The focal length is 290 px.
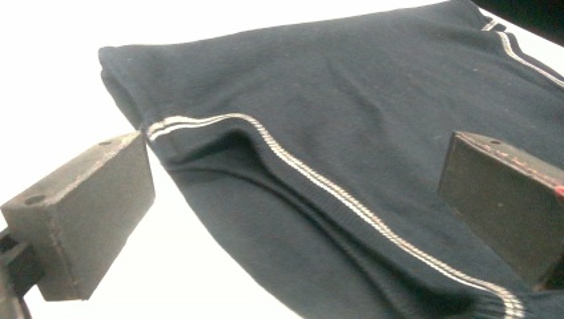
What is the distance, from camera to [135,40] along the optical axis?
24.7cm

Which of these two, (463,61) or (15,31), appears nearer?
(15,31)

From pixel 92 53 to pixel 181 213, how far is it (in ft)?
0.54

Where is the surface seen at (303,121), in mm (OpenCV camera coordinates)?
(16, -28, 210)

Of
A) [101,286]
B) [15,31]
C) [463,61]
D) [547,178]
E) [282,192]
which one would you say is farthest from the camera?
[463,61]

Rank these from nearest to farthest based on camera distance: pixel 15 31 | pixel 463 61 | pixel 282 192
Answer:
1. pixel 282 192
2. pixel 15 31
3. pixel 463 61

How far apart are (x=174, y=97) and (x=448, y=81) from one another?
0.27m

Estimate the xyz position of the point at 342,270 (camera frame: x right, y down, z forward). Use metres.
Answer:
(0.030, 0.055, 0.144)

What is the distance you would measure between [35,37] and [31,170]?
13.8cm

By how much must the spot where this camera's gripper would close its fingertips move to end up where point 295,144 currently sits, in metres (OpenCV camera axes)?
(0.004, -0.006, 0.084)

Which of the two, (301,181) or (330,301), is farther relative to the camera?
(301,181)

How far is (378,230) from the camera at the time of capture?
158 millimetres

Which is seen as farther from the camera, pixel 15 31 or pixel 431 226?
pixel 15 31

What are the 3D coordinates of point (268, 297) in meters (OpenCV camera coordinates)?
(-0.007, 0.063, 0.133)

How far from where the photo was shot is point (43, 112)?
0.582 ft

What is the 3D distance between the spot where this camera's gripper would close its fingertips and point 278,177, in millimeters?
61

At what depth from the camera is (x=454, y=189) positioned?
0.08 meters

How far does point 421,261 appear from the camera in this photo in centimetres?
15.0

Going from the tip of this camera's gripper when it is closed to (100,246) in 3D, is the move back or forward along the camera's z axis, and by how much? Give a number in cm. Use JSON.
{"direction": "back", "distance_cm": 4.2}

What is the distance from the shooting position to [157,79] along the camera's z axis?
0.18 meters

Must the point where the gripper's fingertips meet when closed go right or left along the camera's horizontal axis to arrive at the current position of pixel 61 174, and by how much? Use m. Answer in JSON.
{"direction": "left", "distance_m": 0.054}

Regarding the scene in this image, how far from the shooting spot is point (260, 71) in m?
0.24

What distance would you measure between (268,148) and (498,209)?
0.12m

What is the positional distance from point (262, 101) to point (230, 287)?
0.13 meters

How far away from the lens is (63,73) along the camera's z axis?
20.3 centimetres

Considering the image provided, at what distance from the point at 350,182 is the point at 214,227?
0.09 m

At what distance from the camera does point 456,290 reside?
5.45 inches
